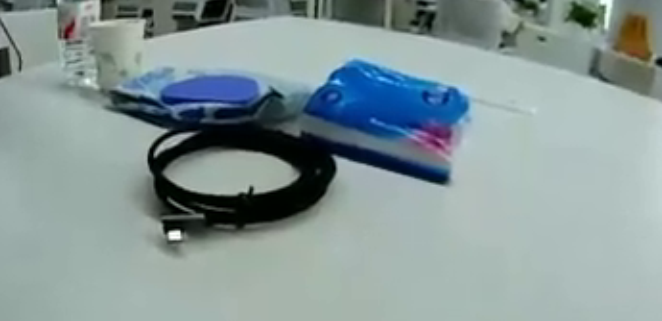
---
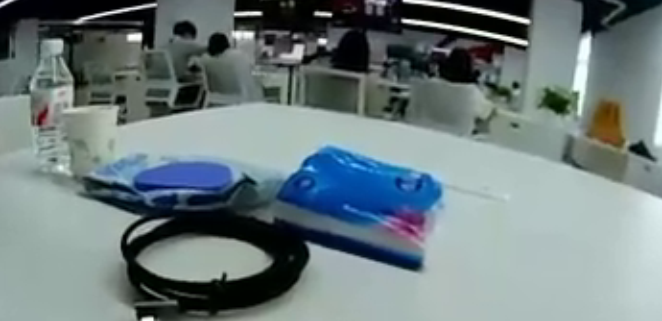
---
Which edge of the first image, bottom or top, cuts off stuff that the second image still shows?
top
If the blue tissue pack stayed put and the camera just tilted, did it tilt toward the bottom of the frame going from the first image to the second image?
no
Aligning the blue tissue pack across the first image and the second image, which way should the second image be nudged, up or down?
up
